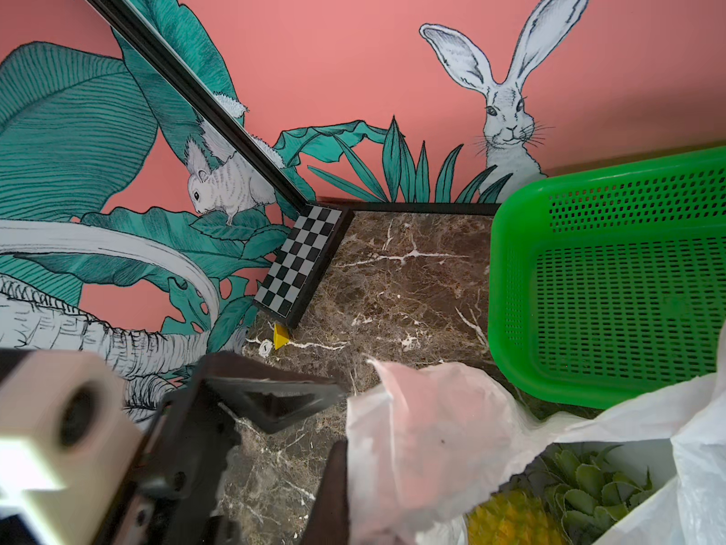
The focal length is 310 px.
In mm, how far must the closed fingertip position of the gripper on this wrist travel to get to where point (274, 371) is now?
97

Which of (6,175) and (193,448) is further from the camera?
(6,175)

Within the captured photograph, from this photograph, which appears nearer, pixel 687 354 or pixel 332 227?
pixel 687 354

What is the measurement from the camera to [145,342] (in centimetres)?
57.8

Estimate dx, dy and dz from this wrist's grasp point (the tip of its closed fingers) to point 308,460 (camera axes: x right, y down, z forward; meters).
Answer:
(-0.089, 0.247, 0.418)

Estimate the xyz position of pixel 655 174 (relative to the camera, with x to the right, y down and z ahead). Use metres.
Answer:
(0.336, -0.105, 0.374)

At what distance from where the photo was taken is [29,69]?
0.42 metres

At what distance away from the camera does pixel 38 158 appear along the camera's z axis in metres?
0.43

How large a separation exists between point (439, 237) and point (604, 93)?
283mm

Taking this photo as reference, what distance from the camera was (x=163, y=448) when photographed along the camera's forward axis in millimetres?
142

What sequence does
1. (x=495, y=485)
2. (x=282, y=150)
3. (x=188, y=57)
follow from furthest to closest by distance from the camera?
(x=282, y=150)
(x=188, y=57)
(x=495, y=485)

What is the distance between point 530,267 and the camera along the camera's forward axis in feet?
1.56

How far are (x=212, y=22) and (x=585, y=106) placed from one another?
21.28 inches

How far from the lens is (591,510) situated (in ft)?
1.00

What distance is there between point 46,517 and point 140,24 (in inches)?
26.92

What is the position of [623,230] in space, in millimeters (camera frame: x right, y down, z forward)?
(352, -53, 437)

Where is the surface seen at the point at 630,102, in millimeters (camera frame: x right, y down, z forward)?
(303, -179, 369)

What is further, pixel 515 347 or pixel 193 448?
pixel 515 347

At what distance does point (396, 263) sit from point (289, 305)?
0.793 ft

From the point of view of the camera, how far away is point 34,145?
0.43 meters

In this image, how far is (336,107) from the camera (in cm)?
52.8

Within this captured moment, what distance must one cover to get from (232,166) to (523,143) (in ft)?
1.91

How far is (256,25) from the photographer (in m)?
0.45

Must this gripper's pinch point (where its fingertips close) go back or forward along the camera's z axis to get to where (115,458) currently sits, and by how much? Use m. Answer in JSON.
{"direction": "forward", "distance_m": 0.034}

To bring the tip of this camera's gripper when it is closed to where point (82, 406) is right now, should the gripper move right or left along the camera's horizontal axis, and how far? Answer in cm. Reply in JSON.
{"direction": "left", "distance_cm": 9.3}

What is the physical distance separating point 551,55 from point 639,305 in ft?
0.98

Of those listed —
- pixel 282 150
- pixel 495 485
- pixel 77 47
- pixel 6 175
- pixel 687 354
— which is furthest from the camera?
pixel 282 150
